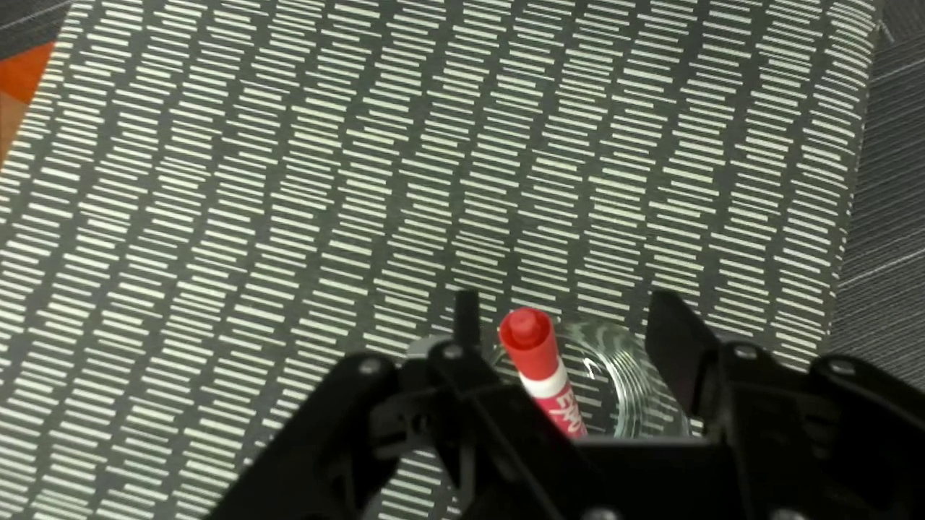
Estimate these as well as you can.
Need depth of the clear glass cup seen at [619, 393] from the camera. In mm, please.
273mm
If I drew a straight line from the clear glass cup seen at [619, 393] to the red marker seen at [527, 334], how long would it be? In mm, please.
125mm
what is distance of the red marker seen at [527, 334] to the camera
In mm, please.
171mm
